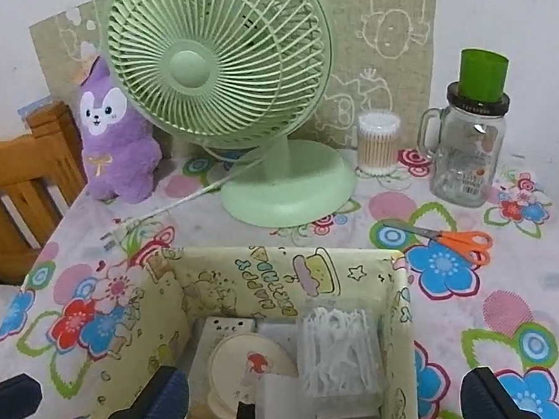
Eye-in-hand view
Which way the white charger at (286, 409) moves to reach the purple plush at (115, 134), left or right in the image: left.
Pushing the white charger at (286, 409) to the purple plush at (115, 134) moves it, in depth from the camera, farther
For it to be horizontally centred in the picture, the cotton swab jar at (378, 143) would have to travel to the left.
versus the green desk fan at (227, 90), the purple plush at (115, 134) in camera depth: farther
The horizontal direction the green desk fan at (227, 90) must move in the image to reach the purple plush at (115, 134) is left.
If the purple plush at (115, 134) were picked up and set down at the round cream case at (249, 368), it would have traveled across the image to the right.
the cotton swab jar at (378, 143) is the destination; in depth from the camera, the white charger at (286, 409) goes farther
